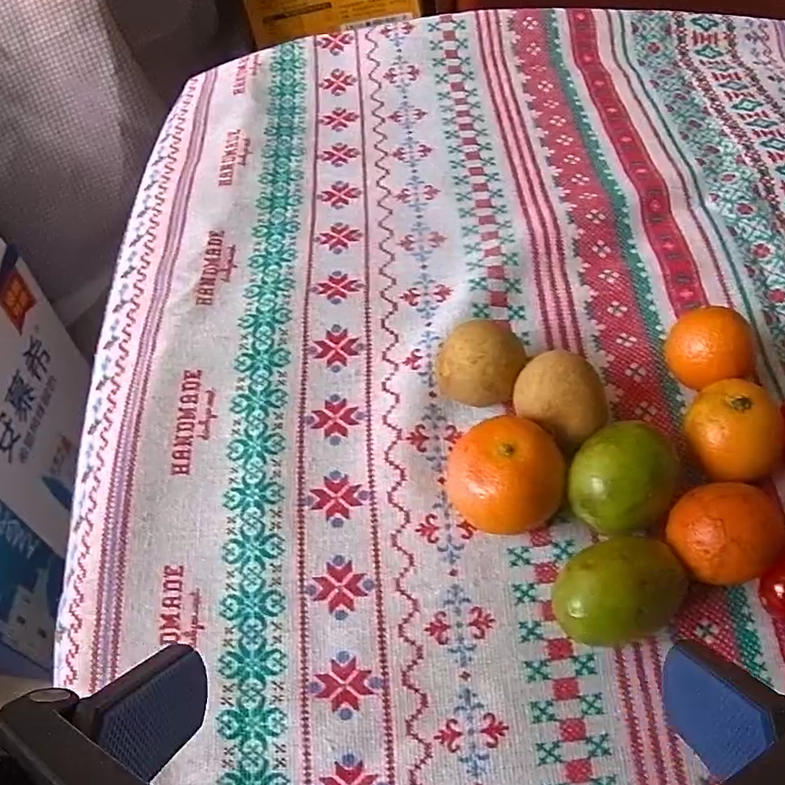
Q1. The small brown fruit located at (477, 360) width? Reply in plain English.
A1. Looks like 2.4 cm.

